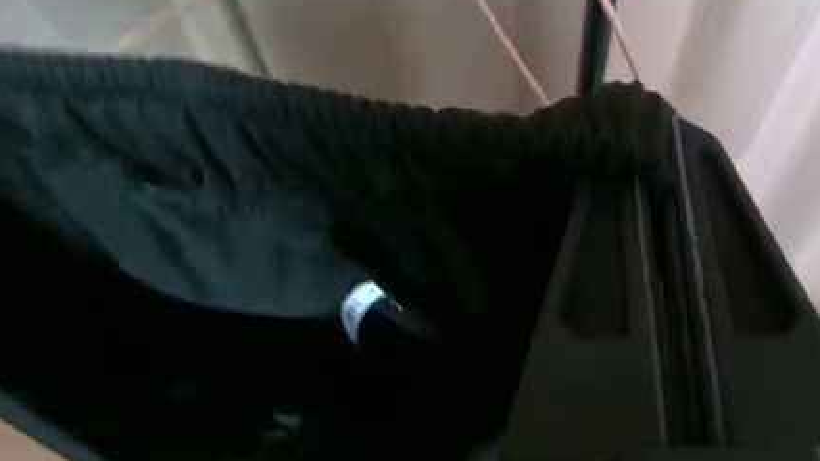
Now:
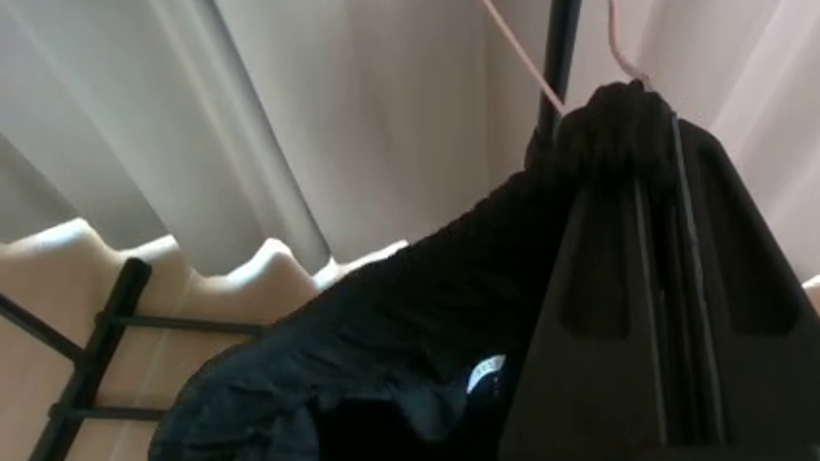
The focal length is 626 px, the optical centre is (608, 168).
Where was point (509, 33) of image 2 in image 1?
[538, 88]
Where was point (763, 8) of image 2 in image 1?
[780, 64]
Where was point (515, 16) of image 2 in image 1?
[543, 72]
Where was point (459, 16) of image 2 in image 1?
[491, 72]
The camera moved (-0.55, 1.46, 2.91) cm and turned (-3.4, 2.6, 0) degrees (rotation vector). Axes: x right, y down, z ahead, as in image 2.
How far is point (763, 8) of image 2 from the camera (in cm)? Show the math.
In image 1: (780, 64)
Lens distortion: small
Without the rotation = (780, 64) rotated by (3.4, -2.6, 0) degrees = (752, 27)
Parallax in y = 27 - 8 = 19 px
Pixels from centre = 27 - 168 = -141 px
Depth = (focal length * move down - pixels from centre * move ahead) / parallax = (626 * 1.46 - (-141) * 2.91) / 19 = (913.96 - (-410.31)) / 19 = 1324.27 / 19 = 69.7 cm
